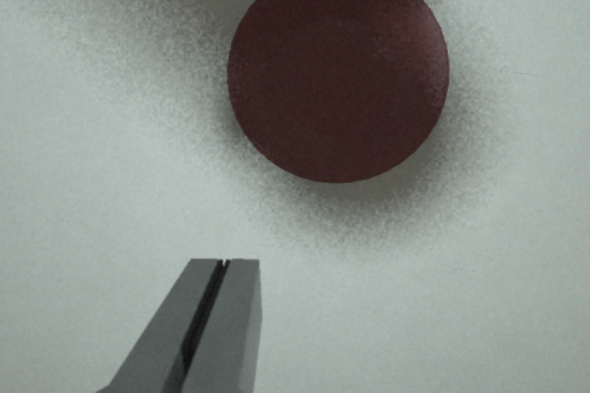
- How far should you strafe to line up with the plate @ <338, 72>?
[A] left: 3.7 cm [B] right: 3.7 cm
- B
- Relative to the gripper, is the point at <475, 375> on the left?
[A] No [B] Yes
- A
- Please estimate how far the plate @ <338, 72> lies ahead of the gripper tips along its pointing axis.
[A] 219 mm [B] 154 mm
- A
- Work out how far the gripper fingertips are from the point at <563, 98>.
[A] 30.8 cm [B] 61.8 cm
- A
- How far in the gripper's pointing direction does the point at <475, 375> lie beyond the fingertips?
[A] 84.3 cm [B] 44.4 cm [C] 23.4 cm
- C
